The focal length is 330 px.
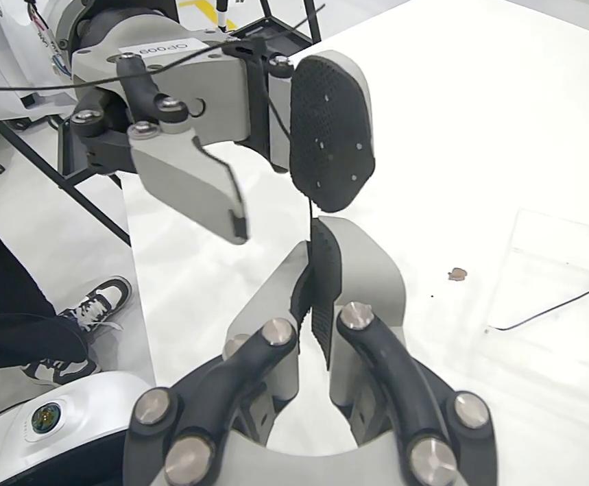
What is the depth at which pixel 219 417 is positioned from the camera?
69 millimetres

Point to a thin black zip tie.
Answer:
(310, 210)

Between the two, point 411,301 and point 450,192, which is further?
point 450,192

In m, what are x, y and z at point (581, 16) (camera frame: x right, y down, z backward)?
(1.122, -0.882, -1.096)

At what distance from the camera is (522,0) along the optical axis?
4.124 feet

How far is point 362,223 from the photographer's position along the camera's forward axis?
0.295 meters

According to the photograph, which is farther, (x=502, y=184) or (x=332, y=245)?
(x=502, y=184)

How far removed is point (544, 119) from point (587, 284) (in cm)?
17.6

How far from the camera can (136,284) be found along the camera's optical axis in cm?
111.2

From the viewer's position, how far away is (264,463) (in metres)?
0.063

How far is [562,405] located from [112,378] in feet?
2.078

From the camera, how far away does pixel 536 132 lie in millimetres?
293

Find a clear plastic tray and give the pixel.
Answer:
[580, 314]

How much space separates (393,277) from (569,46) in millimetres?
449

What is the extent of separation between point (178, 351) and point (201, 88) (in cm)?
21.0

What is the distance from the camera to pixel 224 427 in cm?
6.8

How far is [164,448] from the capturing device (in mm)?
68

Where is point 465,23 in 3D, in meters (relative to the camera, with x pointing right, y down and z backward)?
(0.230, -0.295, -0.407)

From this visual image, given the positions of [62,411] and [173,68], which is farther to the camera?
[62,411]
